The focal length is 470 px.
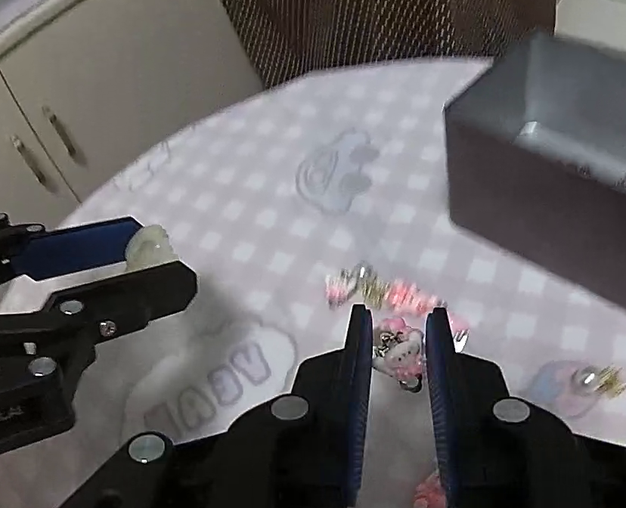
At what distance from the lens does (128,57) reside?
2.374ft

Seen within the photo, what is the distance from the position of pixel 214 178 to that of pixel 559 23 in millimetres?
990

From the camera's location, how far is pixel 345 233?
0.24m

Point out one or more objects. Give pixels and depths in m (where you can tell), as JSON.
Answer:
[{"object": "small pink charm", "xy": [401, 356]}, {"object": "pearl earring", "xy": [590, 379], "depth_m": 0.159}, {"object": "grey open box", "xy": [609, 197], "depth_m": 0.139}]

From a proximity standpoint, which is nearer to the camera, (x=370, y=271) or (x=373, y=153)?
(x=370, y=271)

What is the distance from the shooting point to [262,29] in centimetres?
83.8

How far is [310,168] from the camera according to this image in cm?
27.9

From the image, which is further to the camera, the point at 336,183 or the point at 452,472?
the point at 336,183

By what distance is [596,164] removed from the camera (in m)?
0.22

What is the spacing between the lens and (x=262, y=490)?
0.194ft

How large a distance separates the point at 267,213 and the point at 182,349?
9.1 centimetres

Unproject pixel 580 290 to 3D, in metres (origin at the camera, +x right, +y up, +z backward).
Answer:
(0.119, -0.019, -0.185)

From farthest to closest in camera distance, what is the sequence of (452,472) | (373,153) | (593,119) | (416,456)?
(373,153) → (593,119) → (416,456) → (452,472)

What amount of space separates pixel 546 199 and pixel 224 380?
0.521 feet

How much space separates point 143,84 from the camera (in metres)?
0.77

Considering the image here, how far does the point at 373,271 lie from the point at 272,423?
0.491ft

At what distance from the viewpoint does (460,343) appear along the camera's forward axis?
0.19 m

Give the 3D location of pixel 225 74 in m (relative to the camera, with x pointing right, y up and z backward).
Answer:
(-0.190, 0.362, -0.904)
